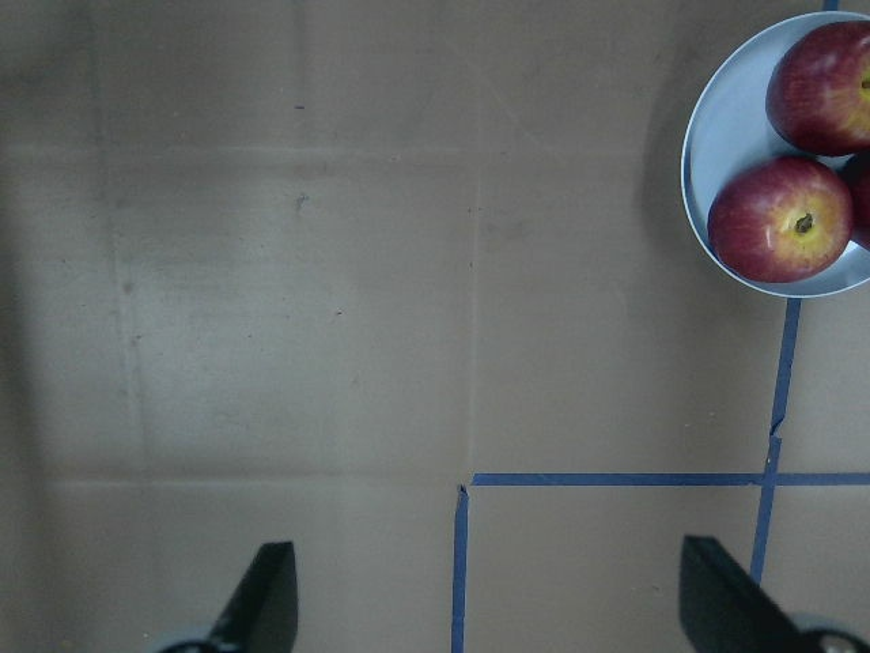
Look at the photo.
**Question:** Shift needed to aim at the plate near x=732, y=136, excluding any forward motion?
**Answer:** 0.184 meters to the right and 0.159 meters up

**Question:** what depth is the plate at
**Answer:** 0.425 meters

